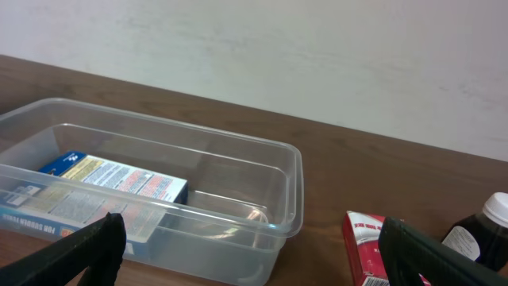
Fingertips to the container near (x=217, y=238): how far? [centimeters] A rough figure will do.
13
